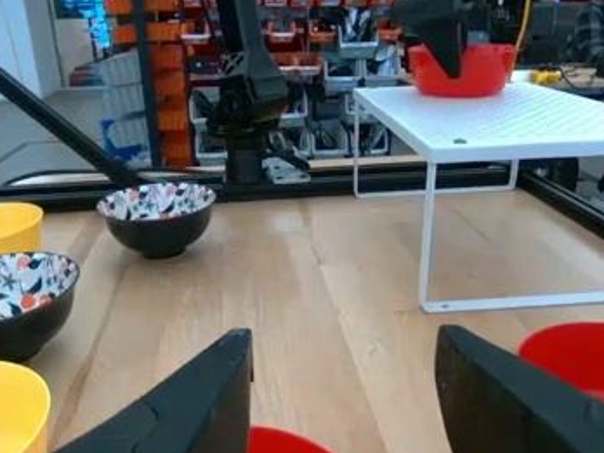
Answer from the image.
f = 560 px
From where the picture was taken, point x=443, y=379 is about 4.0 inches away.
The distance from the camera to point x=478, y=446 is 3.4 inches.
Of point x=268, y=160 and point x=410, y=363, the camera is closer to point x=410, y=363.
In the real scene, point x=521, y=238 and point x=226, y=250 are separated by 12.3 inches, point to point.
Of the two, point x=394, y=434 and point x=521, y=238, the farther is point x=521, y=238.
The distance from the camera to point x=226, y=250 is 23.1 inches.
